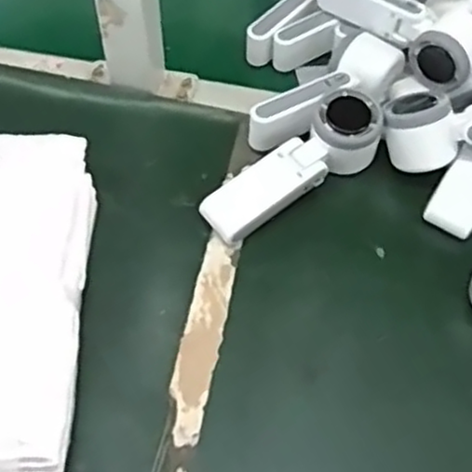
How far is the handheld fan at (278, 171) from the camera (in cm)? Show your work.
Edge pixels: (223, 243), (371, 99)
Real size ≈ 17.1 cm
Size in pixels = √((371 - 223)² + (243 - 99)²) = 206 px
Focal length ≈ 680 px
Distance = focal length · real size / size in pixels = 680 · 17.1 / 206 = 56.4 cm
